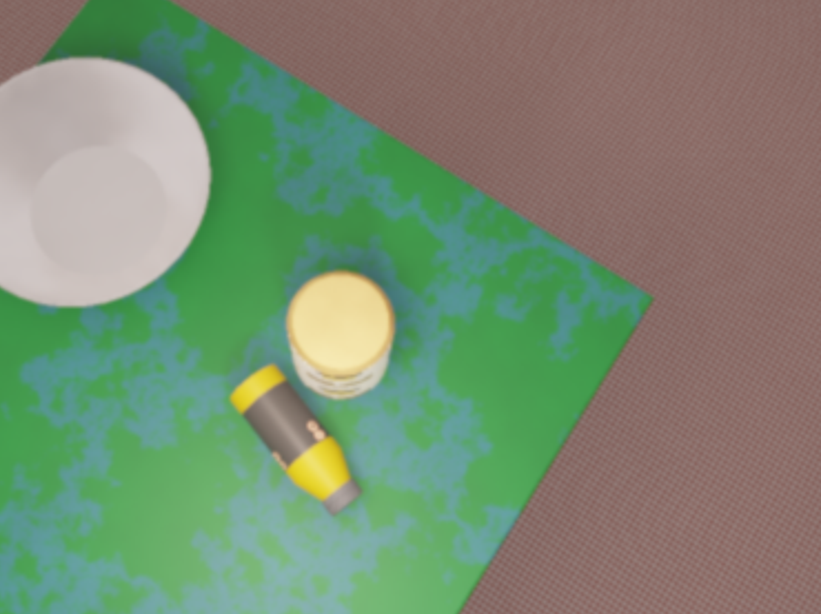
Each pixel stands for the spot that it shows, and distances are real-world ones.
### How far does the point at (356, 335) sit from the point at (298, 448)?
10.5 centimeters

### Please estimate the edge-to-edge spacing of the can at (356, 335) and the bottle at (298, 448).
1.0 centimeters

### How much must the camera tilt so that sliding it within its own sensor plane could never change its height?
15°

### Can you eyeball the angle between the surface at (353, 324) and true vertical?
90°

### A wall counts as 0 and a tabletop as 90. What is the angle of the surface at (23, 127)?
31°

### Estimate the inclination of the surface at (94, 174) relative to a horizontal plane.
0°

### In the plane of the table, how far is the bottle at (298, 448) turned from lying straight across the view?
51°

